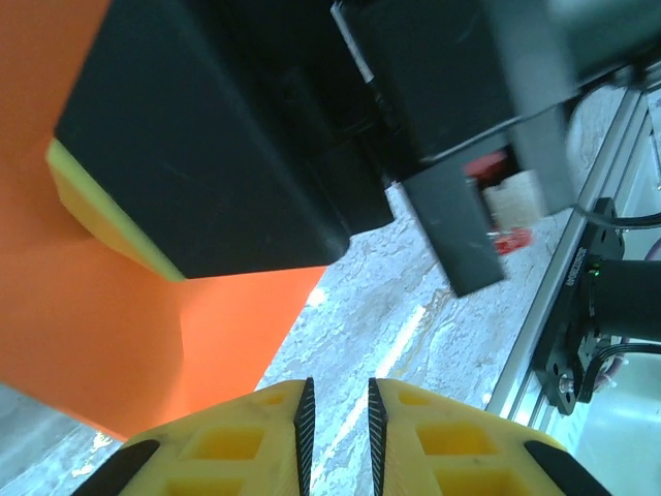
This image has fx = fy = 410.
What distance separates the spot at <231, 345> from the camera?
Answer: 5.4 inches
Please compute the straight-line distance between the spot at <231, 345> and the spot at <132, 94>.
Answer: 3.6 inches
I want the one farther from the camera, the spot at <79, 129> or the spot at <453, 389>.
Answer: The spot at <453, 389>
Could you estimate how far the spot at <308, 71> is from the camera?
Answer: 2.8 inches
